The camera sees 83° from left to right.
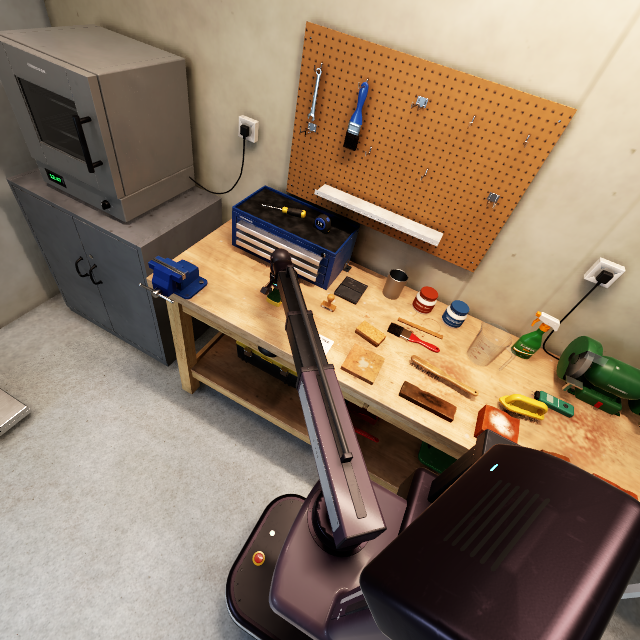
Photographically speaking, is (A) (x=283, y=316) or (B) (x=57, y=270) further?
(B) (x=57, y=270)

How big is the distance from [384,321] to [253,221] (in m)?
0.697

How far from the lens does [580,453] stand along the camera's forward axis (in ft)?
4.137

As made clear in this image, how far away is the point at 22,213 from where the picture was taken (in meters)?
1.984

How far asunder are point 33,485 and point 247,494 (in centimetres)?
97.1

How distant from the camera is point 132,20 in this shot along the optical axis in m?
1.520

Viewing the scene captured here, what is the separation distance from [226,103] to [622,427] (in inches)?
80.89

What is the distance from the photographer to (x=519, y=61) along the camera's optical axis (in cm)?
105.7

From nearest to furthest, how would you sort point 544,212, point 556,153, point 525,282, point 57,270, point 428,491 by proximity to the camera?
point 428,491
point 556,153
point 544,212
point 525,282
point 57,270

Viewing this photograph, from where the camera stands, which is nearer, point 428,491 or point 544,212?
point 428,491

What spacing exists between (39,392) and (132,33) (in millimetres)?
1812

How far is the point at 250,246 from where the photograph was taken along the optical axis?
1.587 m

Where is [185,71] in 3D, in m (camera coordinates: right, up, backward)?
(-0.565, 1.043, -1.521)

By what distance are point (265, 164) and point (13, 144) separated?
4.242ft

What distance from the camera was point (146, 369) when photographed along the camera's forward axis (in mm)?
2157

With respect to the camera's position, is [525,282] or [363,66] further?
[525,282]

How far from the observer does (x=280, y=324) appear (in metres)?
1.412

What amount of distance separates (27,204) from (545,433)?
2.452 meters

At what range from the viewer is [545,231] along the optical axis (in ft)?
4.270

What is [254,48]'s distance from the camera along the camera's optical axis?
1368 mm

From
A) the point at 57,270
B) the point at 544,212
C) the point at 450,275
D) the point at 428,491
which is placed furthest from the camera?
the point at 57,270

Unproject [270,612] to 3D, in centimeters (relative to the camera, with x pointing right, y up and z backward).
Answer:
(-17.8, -105.0, -130.1)

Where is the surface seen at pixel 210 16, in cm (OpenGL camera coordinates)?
(-41.4, 114.7, -136.9)
